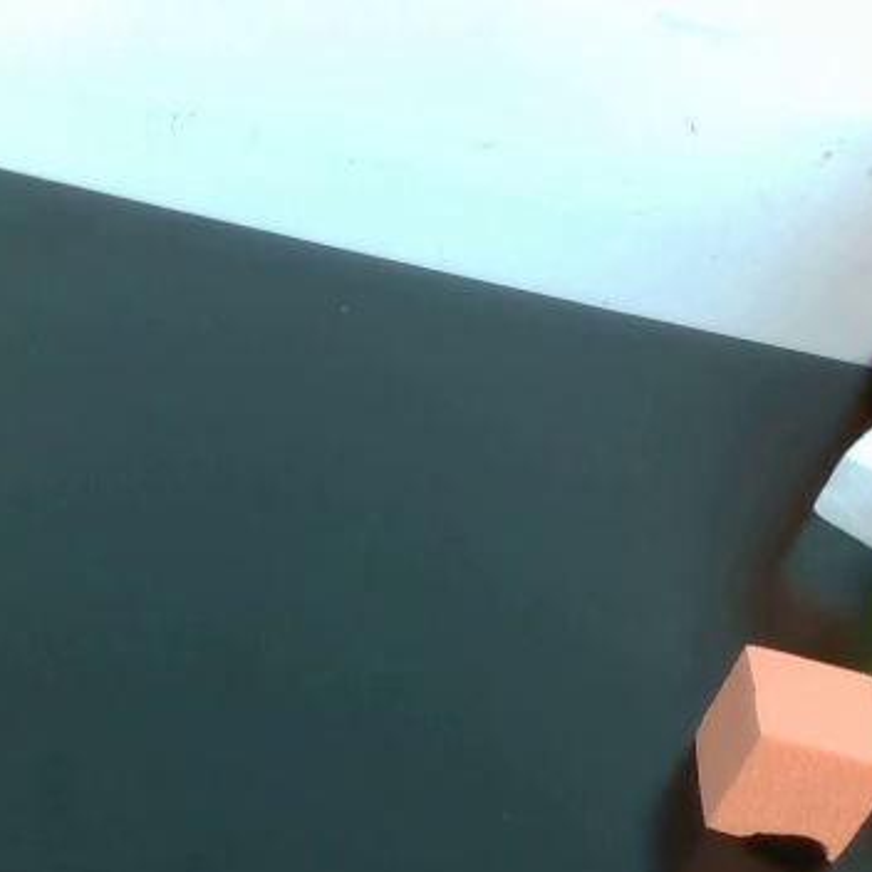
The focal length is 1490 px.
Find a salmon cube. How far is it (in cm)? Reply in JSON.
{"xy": [796, 749], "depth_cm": 37.6}
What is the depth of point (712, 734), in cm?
40.9
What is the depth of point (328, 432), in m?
0.493
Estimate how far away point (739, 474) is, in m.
0.540
